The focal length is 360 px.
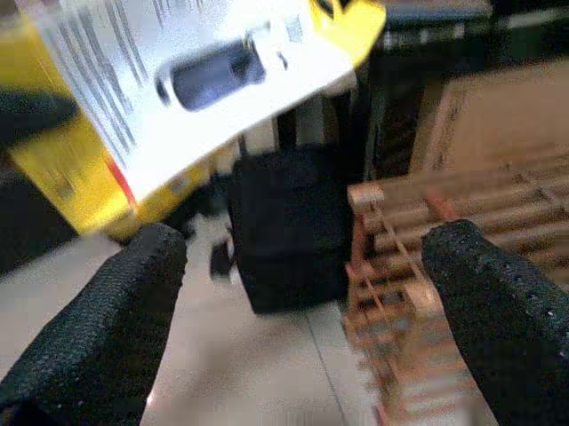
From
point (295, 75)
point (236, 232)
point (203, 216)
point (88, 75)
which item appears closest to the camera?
point (88, 75)

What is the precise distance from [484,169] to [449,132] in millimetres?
82

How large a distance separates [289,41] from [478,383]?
189mm

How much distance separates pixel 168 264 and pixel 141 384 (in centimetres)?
2.6

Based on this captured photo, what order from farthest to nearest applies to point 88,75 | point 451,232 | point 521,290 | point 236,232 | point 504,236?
point 236,232
point 504,236
point 88,75
point 451,232
point 521,290

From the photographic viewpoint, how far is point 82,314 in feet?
0.205

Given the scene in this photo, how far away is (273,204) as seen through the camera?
0.880 metres

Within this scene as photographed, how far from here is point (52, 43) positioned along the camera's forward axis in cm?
14.2

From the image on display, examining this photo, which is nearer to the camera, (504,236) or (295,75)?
(295,75)

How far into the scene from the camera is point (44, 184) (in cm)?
16.1

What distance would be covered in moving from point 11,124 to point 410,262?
0.423 metres

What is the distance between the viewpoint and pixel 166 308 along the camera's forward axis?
0.086m

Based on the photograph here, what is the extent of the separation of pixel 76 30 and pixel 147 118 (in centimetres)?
4.9

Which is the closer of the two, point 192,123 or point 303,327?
point 192,123

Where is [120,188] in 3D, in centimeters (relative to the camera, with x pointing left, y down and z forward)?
(8.6, -1.1, 18.7)

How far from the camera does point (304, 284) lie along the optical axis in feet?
2.753

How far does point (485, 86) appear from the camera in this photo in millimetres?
537

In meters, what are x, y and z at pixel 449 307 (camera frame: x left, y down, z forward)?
(-0.043, 0.025, 0.092)

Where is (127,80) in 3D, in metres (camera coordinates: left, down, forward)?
(0.076, -0.062, 0.172)

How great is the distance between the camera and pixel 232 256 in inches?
40.02

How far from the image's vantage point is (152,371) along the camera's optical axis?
0.077 meters

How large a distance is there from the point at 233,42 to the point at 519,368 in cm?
19.3

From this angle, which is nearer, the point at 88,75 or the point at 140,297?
the point at 140,297
